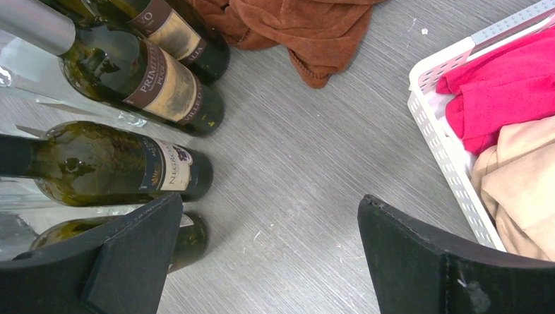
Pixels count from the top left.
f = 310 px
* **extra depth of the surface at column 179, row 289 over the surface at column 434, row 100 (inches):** 2.2
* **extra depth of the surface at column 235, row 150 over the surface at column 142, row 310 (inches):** 12.3
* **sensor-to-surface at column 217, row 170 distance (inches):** 16.6
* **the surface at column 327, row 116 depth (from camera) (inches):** 15.5
